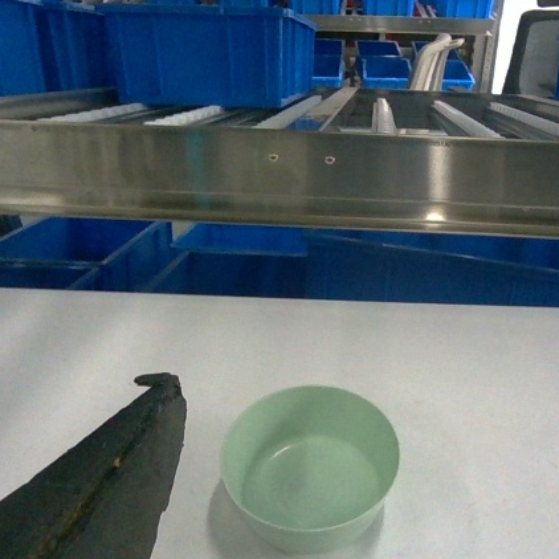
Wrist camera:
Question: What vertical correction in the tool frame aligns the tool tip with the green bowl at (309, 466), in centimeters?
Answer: 24.8 centimeters down.

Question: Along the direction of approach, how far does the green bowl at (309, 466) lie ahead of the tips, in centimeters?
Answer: 19.3 centimeters.

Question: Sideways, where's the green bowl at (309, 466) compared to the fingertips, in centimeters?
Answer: 4.6 centimeters to the left.

